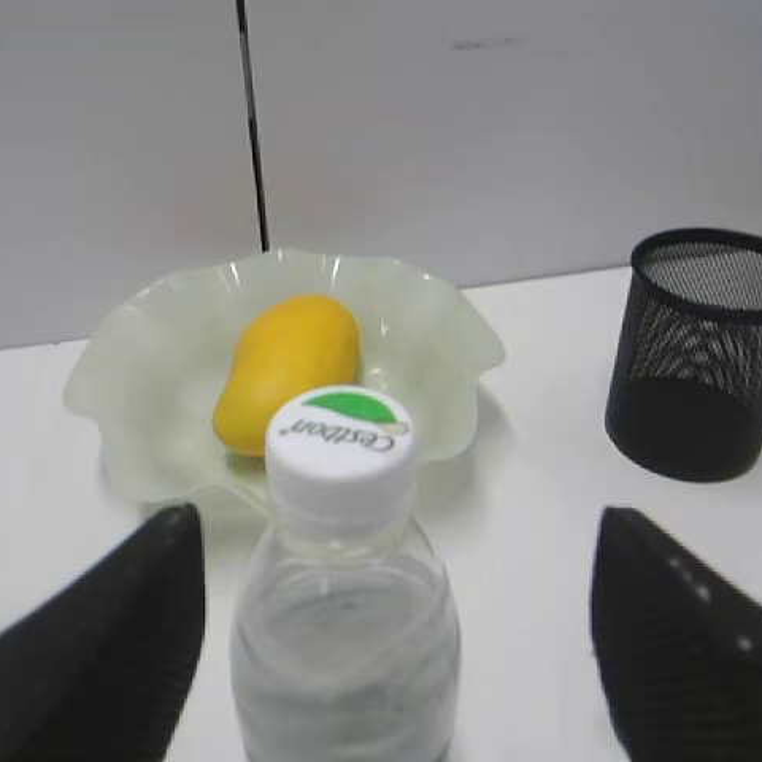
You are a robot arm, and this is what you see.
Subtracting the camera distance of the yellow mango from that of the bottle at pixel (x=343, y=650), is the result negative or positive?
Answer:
negative
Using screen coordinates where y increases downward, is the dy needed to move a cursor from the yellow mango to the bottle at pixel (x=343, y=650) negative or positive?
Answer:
positive
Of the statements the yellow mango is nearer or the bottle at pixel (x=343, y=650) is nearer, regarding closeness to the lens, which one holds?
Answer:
the bottle is nearer
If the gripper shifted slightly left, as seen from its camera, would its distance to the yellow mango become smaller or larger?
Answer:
smaller
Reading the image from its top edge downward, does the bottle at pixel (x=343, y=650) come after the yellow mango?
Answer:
yes
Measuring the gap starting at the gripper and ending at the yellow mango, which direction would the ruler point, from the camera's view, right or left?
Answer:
left
